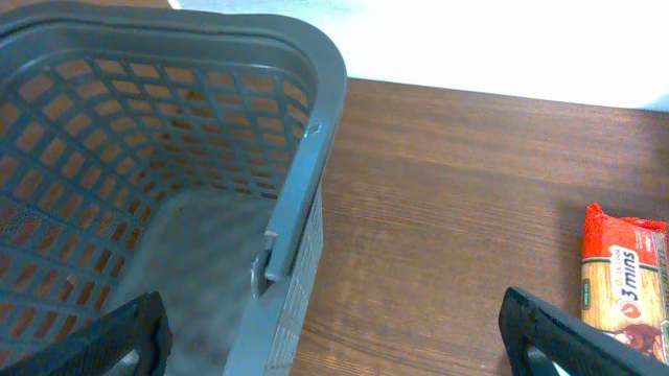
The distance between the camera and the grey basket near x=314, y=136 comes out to 0.184 meters.
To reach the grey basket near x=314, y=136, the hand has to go left.
